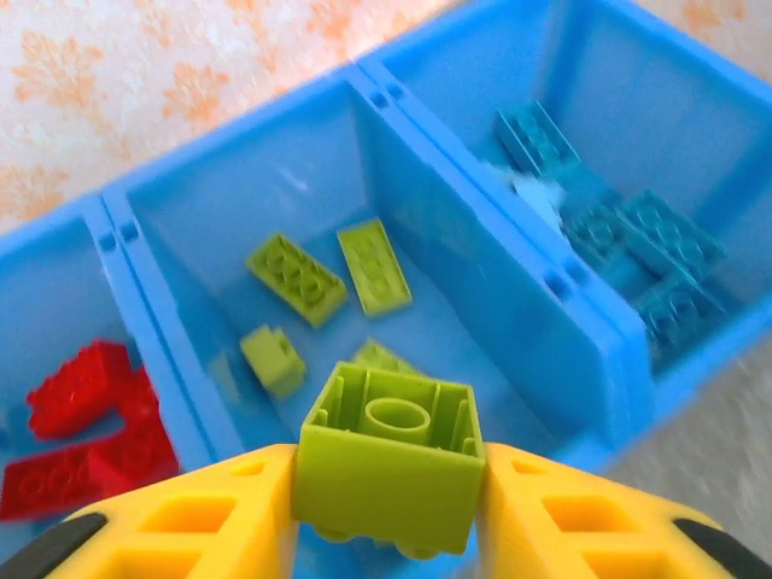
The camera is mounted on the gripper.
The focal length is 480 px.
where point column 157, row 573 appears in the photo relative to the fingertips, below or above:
Below
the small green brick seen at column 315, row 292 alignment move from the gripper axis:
Left: 5cm and down: 6cm
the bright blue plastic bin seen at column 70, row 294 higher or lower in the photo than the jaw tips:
Higher
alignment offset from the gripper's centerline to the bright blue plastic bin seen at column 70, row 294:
Left: 18cm and down: 4cm
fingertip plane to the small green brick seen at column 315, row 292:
20cm
